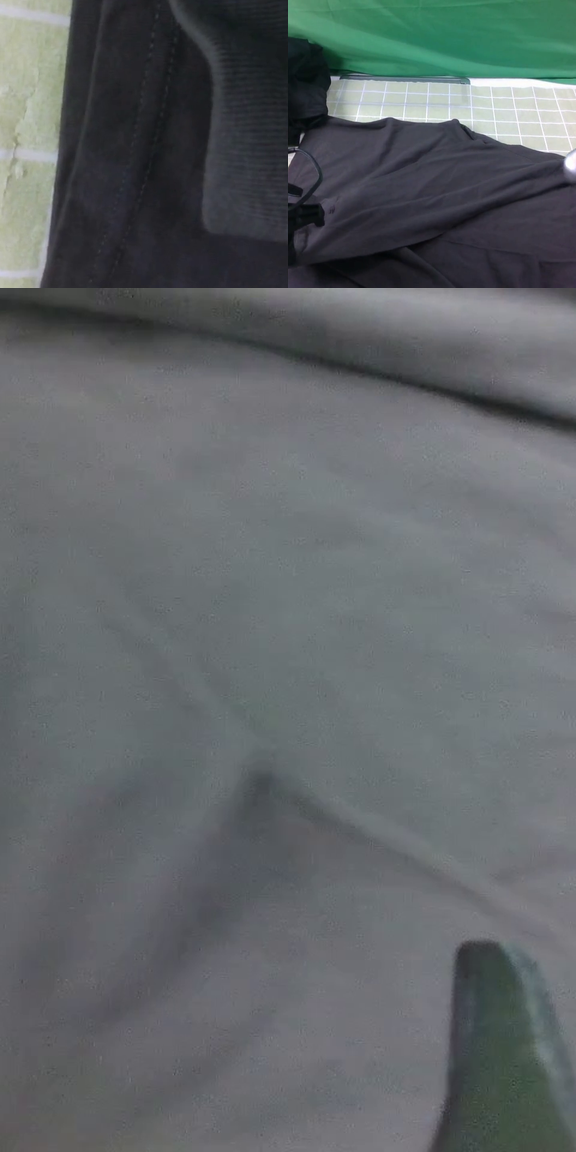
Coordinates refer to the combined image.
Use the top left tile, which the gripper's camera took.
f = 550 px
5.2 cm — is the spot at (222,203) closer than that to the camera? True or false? false
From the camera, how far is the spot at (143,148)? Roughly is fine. About 15 cm.
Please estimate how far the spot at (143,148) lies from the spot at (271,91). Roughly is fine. Somewhere around 5 cm.
